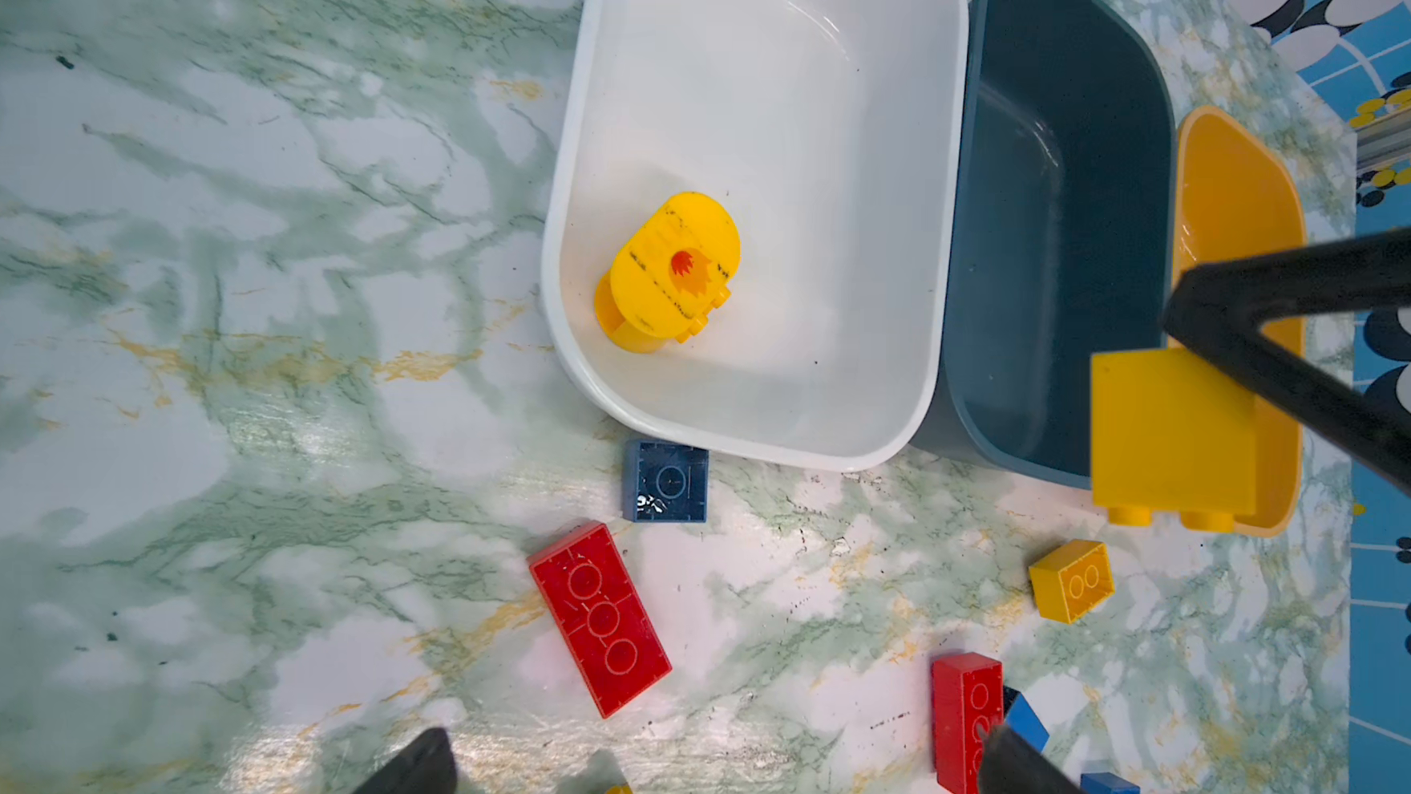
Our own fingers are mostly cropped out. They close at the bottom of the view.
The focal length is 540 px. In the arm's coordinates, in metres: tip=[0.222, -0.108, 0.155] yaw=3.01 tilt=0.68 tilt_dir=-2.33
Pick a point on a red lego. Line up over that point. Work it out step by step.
Red lego: at (581, 573)
Going straight down, the gripper lands at: (566, 612)
Error right in the image ≈ 0.005 m
Error up in the image ≈ 0.013 m
Image right, in the arm's axes = (cos(yaw), sin(yaw)) = (cos(3.01), sin(3.01)) = (-0.991, 0.131)
Image up, in the arm's axes = (-sin(yaw), cos(yaw)) = (-0.131, -0.991)
Move = error right × image right + error up × image up = 0.005 × (-0.991, 0.131) + 0.013 × (-0.131, -0.991) = (-0.007, -0.012) m
Target = tip + move = (0.222, -0.108) + (-0.007, -0.012) = (0.215, -0.120) m
Distance to move = √((-0.007)² + (-0.012)²) = 0.014 m
Lined up before moving (within 0.02 m)? 0.014 < 0.02, so yes
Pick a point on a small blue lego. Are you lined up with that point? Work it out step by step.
Small blue lego: at (667, 469)
Going straight down, the gripper lands at: (566, 612)
Error right in the image ≈ 0.042 m
Error up in the image ≈ 0.051 m
Image right, in the arm's axes = (cos(yaw), sin(yaw)) = (cos(3.01), sin(3.01)) = (-0.991, 0.131)
Image up, in the arm's axes = (-sin(yaw), cos(yaw)) = (-0.131, -0.991)
Move = error right × image right + error up × image up = 0.042 × (-0.991, 0.131) + 0.051 × (-0.131, -0.991) = (-0.048, -0.045) m
Target = tip + move = (0.222, -0.108) + (-0.048, -0.045) = (0.174, -0.153) m
Distance to move = √((-0.048)² + (-0.045)²) = 0.066 m
Lined up (within 0.02 m)? 0.066 ≥ 0.02, so no
